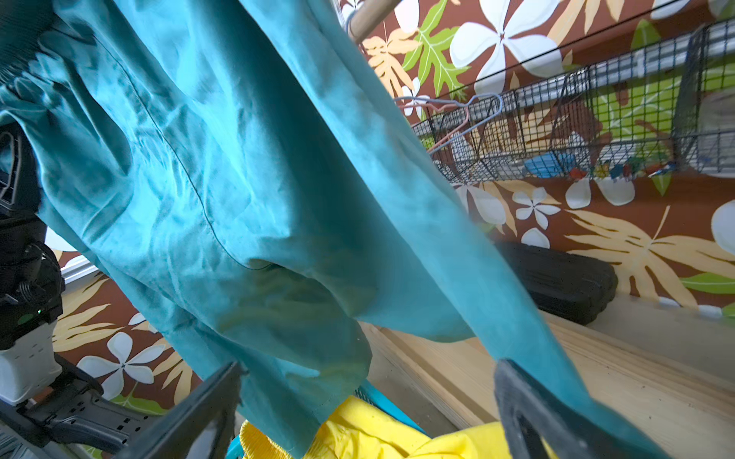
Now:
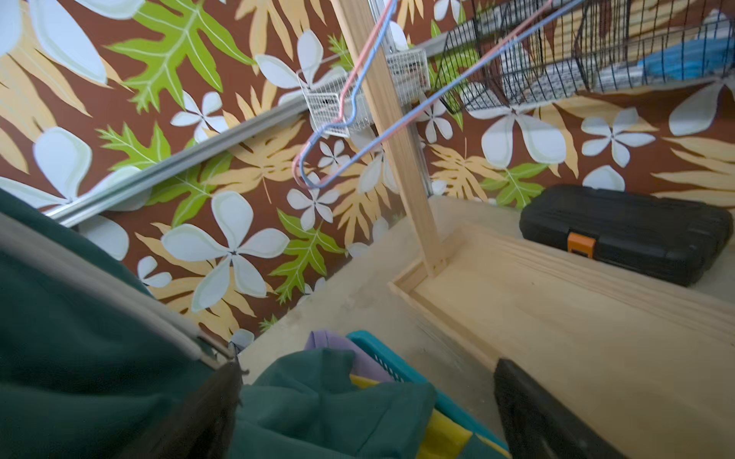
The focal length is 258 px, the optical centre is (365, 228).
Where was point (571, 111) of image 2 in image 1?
[504, 186]
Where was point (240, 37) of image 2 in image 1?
hidden
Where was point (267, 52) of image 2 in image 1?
hidden
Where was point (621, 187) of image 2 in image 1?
[547, 245]
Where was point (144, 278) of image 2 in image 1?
hidden
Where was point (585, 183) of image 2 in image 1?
[522, 240]
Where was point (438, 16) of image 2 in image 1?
[406, 113]
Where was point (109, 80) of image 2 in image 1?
hidden
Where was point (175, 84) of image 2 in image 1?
hidden
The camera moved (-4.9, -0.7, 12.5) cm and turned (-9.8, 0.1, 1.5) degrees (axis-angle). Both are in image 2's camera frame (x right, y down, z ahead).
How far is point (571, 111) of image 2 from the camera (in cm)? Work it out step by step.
In image 1: (504, 186)
Lens distortion: small, but non-square pixels can throw off triangulation
Depth ≈ 47.7 cm
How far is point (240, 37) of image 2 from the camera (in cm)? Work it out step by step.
In image 1: hidden, so can't triangulate
Depth ≈ 53.3 cm
